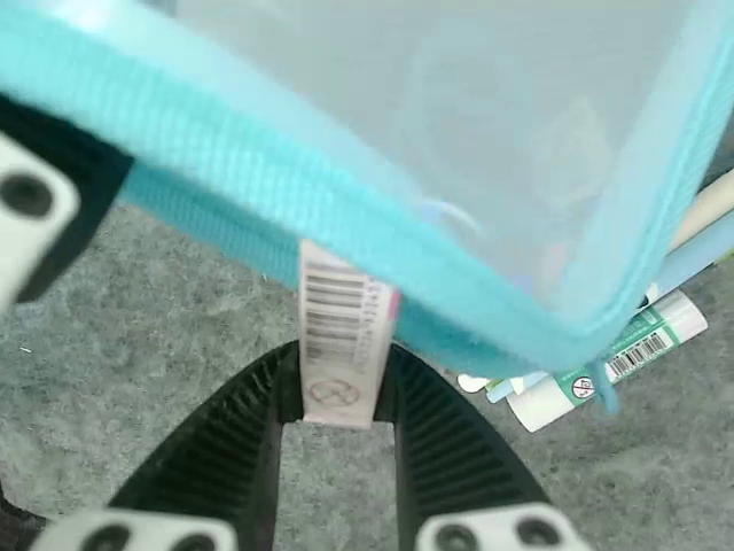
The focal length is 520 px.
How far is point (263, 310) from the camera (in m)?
0.214
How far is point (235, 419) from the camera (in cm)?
10.1
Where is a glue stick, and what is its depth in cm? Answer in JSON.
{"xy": [625, 357], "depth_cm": 20.6}
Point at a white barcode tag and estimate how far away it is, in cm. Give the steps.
Pixel: (335, 316)
Edge pixels: (299, 333), (391, 336)
Size in pixels = sqrt((391 - 299)^2 + (336 - 333)^2) = 92 px
Physical size ≈ 1.9 cm
Distance = focal length * physical size / size in pixels = 520 * 1.9 / 92 = 10.7 cm
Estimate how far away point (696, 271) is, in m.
0.196
